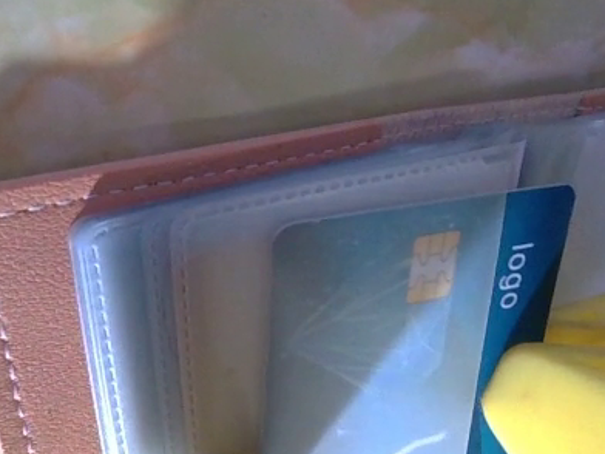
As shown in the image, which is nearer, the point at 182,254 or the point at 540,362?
the point at 182,254

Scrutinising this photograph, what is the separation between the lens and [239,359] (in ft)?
0.273

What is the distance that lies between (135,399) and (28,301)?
1.9cm

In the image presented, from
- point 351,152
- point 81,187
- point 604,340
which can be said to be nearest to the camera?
point 81,187

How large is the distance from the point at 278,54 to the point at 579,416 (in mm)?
69

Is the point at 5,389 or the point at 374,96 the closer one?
the point at 5,389

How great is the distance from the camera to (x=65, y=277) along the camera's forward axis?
2.70 inches

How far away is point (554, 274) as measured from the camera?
10.7 cm

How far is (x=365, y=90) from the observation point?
90 millimetres

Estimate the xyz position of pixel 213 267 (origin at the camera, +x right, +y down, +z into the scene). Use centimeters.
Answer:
(-1.1, 0.5, 7.6)

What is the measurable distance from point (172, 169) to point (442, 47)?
0.155 ft

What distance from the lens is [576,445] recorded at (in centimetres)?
9.4

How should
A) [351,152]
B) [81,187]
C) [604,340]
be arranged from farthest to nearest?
[604,340]
[351,152]
[81,187]

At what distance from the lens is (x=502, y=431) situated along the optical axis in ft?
0.348

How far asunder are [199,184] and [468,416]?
0.070 meters

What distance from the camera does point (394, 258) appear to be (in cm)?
9.1

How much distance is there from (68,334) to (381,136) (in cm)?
5.1

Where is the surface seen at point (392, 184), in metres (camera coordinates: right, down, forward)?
(0.012, -0.006, 0.087)

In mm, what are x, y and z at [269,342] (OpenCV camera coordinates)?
(-5, 16, 85)

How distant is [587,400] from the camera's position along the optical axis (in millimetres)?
93

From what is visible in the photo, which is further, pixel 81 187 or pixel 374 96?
pixel 374 96

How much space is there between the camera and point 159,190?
0.072 metres
